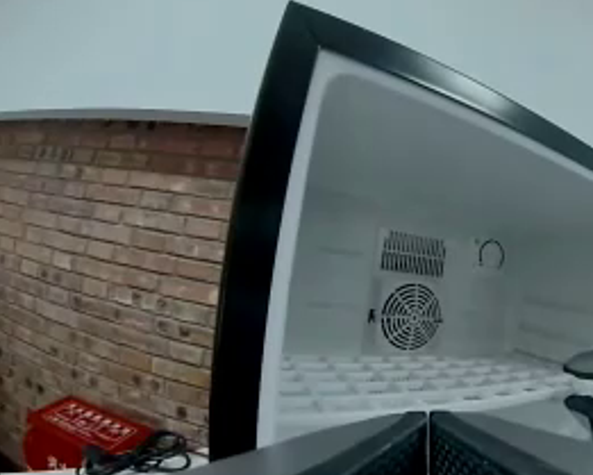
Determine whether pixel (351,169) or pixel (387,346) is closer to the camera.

pixel (351,169)

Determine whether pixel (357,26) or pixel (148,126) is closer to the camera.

pixel (357,26)

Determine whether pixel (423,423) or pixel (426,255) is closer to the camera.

pixel (423,423)

